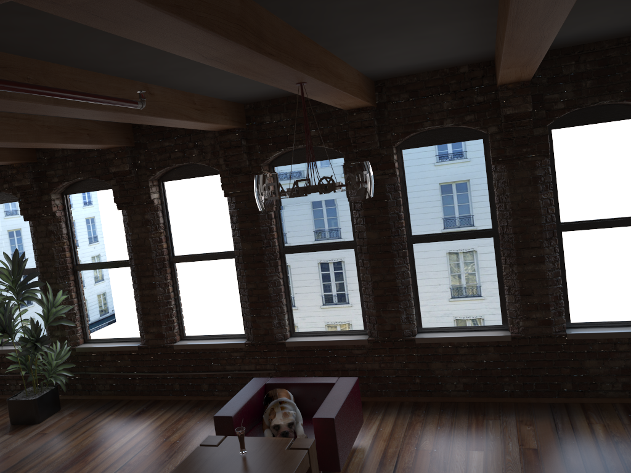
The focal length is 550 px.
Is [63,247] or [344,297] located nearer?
[344,297]

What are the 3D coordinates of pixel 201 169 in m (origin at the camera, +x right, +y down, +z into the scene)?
(-1.36, -0.50, 6.48)

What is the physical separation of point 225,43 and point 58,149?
5.25 m

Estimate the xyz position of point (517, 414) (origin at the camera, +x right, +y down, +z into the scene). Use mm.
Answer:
(1935, 1946, 5217)

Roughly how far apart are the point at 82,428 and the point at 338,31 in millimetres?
5286

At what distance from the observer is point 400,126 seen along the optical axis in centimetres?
554

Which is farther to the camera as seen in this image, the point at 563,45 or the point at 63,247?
the point at 63,247

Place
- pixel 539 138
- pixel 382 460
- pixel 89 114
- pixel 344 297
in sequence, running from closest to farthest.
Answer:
pixel 89 114, pixel 382 460, pixel 539 138, pixel 344 297

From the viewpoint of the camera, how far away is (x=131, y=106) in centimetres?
311

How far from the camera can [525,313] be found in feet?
17.7

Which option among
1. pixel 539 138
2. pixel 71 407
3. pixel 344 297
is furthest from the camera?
pixel 71 407

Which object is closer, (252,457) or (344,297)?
(252,457)

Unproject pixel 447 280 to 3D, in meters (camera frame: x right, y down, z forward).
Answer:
(1.39, 0.73, 5.76)

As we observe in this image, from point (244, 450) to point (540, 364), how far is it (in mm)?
3083

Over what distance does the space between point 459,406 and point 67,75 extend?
15.3 ft

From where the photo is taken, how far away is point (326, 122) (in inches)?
227

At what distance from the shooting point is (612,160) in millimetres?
5209

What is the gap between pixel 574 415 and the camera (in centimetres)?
507

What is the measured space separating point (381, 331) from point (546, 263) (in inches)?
71.2

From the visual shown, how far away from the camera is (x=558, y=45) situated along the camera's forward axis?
16.0 feet

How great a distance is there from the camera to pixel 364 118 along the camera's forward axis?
546 centimetres

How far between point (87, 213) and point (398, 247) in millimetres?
4069

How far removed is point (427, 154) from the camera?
18.8 feet
